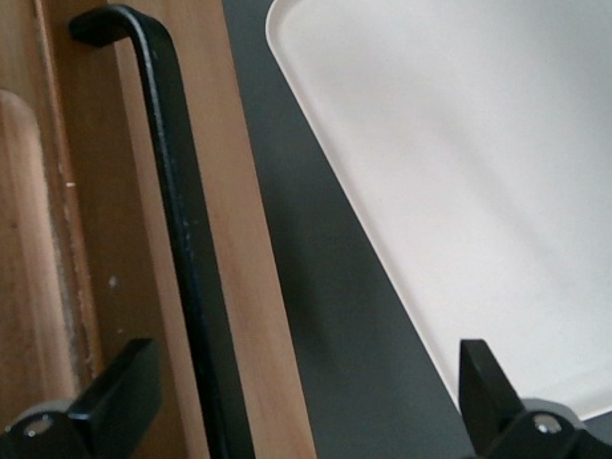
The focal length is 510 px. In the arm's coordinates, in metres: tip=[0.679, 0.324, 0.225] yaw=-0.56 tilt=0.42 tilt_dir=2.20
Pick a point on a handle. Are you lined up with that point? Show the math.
Handle: pixel (112, 23)
Spot straight below the gripper: (449, 248)
Offset right in the image ≈ -0.052 m
Offset up in the image ≈ 0.101 m
Image right, in the arm's axes = (cos(yaw), sin(yaw)) = (cos(-0.56), sin(-0.56)) = (0.847, -0.531)
Image up, in the arm's axes = (-sin(yaw), cos(yaw)) = (0.531, 0.847)
Move = offset right * image right + offset up * image up = -0.052 * (0.847, -0.531) + 0.101 * (0.531, 0.847) = (0.010, 0.113) m
Target = tip + move = (0.679, 0.324) + (0.010, 0.113) = (0.689, 0.437) m
Length of the move = sqrt(0.010^2 + 0.113^2) = 0.113 m
Lined up (within 0.02 m)? 0.113 >= 0.02, so no
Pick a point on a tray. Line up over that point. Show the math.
Tray: pixel (522, 85)
Spot straight below the gripper: (449, 248)
Offset right in the image ≈ 0.054 m
Offset up in the image ≈ 0.117 m
Image right, in the arm's axes = (cos(yaw), sin(yaw)) = (cos(-0.56), sin(-0.56)) = (0.847, -0.531)
Image up, in the arm's axes = (-sin(yaw), cos(yaw)) = (0.531, 0.847)
Move = offset right * image right + offset up * image up = 0.054 * (0.847, -0.531) + 0.117 * (0.531, 0.847) = (0.108, 0.070) m
Target = tip + move = (0.679, 0.324) + (0.108, 0.070) = (0.787, 0.394) m
Length of the move = sqrt(0.108^2 + 0.070^2) = 0.129 m
Already lined up (within 0.02 m)? 0.129 >= 0.02, so no
